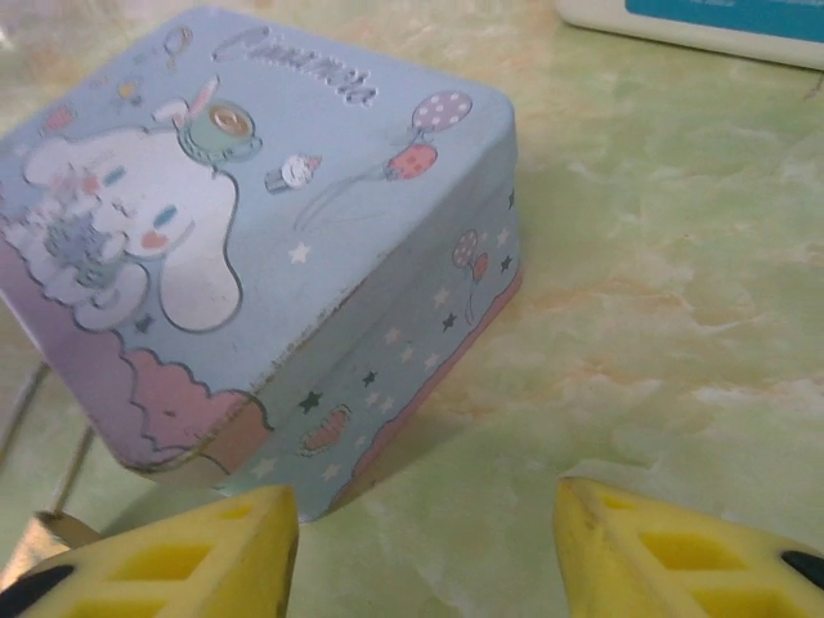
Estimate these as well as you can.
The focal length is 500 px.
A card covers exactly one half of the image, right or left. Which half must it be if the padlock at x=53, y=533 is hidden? left
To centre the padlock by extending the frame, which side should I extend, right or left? left
